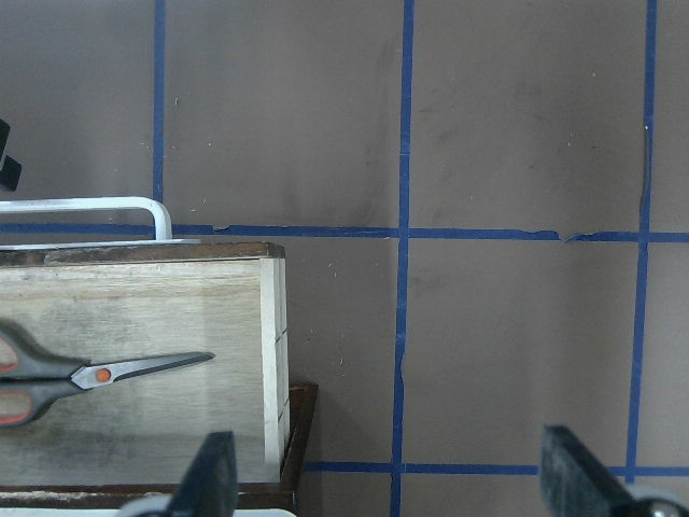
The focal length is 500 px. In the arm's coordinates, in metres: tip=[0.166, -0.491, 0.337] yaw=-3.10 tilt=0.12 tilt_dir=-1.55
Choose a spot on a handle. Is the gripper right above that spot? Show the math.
Handle: pixel (25, 399)
Where the gripper would land: (361, 321)
Offset right in the image ≈ -0.253 m
Offset up in the image ≈ -0.038 m
Image right, in the arm's axes = (cos(yaw), sin(yaw)) = (cos(-3.10), sin(-3.10)) = (-0.999, -0.042)
Image up, in the arm's axes = (-sin(yaw), cos(yaw)) = (0.042, -0.999)
Move = offset right × image right + offset up × image up = -0.253 × (-0.999, -0.042) + (-0.038) × (0.042, -0.999) = (0.251, 0.049) m
Goal = tip + move = (0.166, -0.491) + (0.251, 0.049) = (0.417, -0.442) m
Distance to move = √(0.251² + 0.049²) = 0.256 m
Lined up (within 0.02 m)? 0.256 ≥ 0.02, so no
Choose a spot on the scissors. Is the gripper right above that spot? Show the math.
Scissors: pixel (37, 377)
Where the gripper would land: (361, 321)
Offset right in the image ≈ -0.247 m
Offset up in the image ≈ -0.023 m
Image right, in the arm's axes = (cos(yaw), sin(yaw)) = (cos(-3.10), sin(-3.10)) = (-0.999, -0.042)
Image up, in the arm's axes = (-sin(yaw), cos(yaw)) = (0.042, -0.999)
Move = offset right × image right + offset up × image up = -0.247 × (-0.999, -0.042) + (-0.023) × (0.042, -0.999) = (0.246, 0.033) m
Goal = tip + move = (0.166, -0.491) + (0.246, 0.033) = (0.412, -0.458) m
Distance to move = √(0.246² + 0.033²) = 0.248 m
Lined up (within 0.02 m)? 0.248 ≥ 0.02, so no
